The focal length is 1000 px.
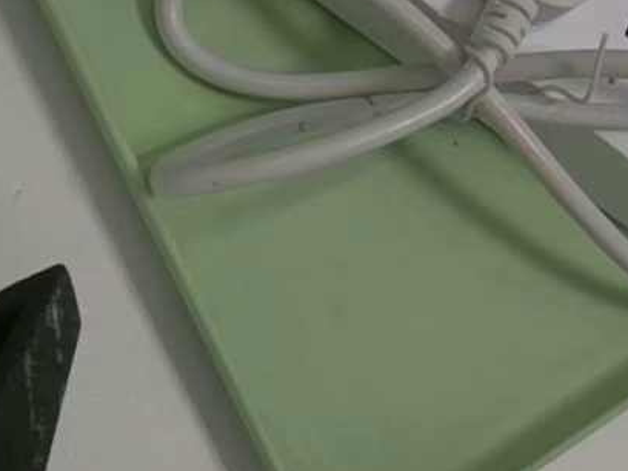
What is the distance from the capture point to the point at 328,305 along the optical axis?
9.85 inches

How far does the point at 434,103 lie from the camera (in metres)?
0.22

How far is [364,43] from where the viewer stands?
259mm

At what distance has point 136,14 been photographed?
238 mm

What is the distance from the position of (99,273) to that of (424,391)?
0.09 meters

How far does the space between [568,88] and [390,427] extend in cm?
9.5

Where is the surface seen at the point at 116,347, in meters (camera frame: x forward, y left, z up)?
(0.231, 0.045, -0.026)

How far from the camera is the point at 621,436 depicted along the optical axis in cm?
28.5

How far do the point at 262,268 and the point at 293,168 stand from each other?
4.0 cm

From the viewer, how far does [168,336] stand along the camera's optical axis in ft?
0.78

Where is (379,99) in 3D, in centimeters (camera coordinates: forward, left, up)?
(23.9, -1.6, 3.2)

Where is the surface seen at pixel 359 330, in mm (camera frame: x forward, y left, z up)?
(253, -12, -24)

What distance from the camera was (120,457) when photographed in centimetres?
22.9

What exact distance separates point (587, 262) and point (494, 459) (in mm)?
64

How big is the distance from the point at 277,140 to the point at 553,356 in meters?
0.10

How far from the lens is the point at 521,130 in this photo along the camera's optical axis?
0.23 meters

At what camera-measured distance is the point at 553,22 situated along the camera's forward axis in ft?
0.81
